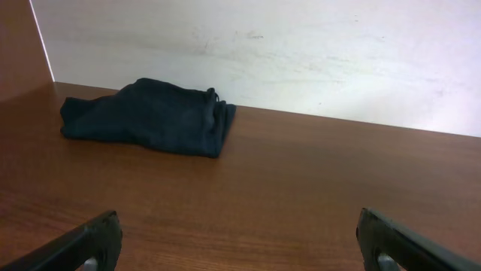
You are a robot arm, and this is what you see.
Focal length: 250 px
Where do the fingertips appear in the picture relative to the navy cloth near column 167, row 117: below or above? below
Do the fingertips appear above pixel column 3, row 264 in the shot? yes
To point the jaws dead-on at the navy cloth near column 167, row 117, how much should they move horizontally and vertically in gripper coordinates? 0.137m to the left, then 0.097m down
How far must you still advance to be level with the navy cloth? 0.352m
